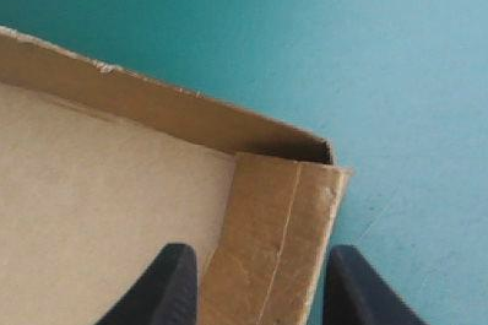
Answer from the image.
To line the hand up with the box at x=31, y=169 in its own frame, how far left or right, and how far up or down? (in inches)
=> Left by 5.2 inches, down by 3.0 inches.
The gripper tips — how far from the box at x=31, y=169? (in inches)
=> About 10.7 inches.
